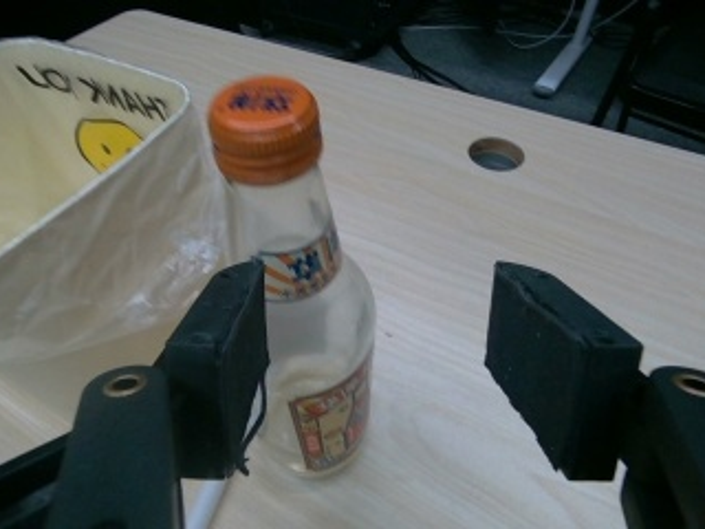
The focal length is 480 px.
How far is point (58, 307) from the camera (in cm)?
20.1
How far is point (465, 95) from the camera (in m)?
0.490
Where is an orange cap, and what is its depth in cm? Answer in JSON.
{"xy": [263, 120], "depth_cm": 11.0}
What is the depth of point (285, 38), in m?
1.845
